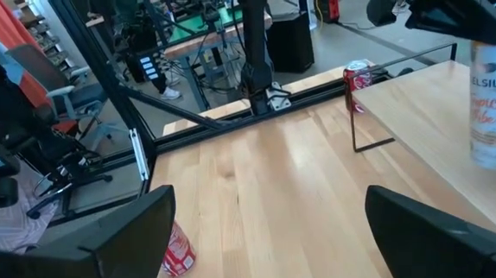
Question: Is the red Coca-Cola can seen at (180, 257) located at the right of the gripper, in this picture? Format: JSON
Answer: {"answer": false}

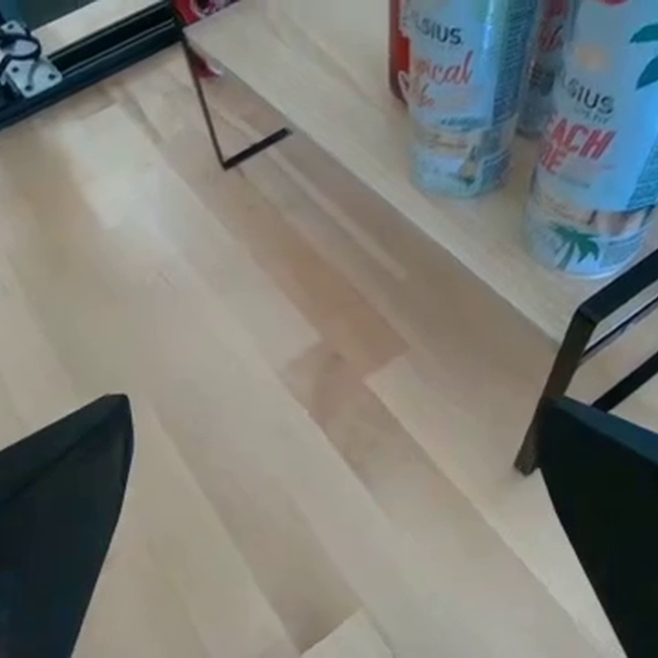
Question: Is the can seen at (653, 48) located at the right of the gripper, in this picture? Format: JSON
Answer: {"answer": true}

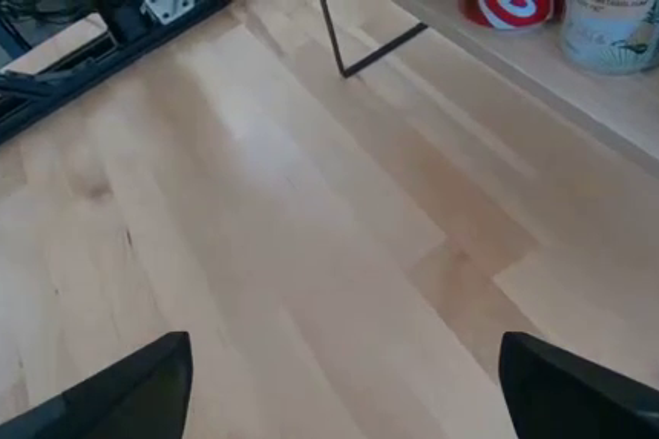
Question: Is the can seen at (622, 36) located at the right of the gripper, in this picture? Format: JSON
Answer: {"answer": true}

